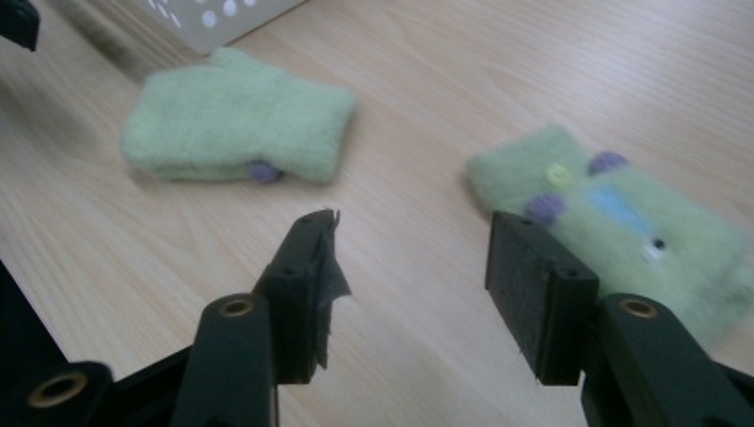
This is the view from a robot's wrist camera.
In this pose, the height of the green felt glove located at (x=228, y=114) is 2.4 centimeters.
